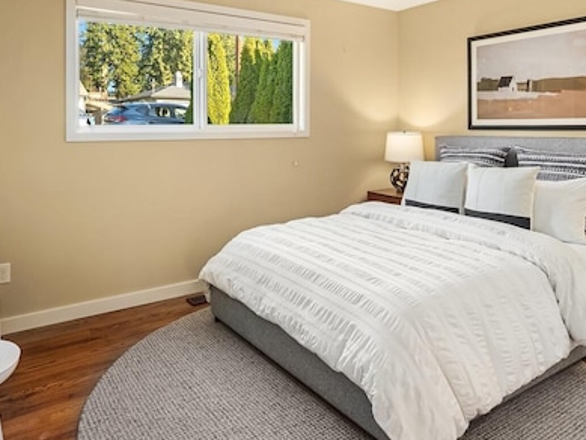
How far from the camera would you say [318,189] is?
4.66 metres

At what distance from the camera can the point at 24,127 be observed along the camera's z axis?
3.27 meters

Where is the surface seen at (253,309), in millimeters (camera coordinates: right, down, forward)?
(-202, 466, 2701)

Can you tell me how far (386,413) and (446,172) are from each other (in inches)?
88.0

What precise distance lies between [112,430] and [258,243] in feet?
4.04

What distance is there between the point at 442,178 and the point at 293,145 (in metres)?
1.37

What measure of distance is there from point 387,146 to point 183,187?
6.35ft

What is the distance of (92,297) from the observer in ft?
12.0

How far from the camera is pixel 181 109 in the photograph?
13.1 ft

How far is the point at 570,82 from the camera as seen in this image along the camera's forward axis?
3.66 m

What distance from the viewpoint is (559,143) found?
12.1 feet

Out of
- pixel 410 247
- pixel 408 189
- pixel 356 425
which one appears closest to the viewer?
pixel 356 425

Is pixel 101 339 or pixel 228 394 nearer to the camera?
pixel 228 394

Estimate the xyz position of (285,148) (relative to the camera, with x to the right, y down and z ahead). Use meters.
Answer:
(-0.06, -0.61, 4.41)

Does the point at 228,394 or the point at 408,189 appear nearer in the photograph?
the point at 228,394

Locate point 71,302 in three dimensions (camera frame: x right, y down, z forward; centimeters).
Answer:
(-151, 56, 357)

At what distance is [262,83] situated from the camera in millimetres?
4377

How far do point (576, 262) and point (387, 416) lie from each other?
141 cm

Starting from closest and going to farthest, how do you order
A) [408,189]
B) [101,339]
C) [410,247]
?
[410,247] < [101,339] < [408,189]

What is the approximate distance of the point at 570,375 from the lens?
2.62 m

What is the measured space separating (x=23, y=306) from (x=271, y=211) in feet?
6.47

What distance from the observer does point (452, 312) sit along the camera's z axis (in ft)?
6.79

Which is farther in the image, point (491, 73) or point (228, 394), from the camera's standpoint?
point (491, 73)
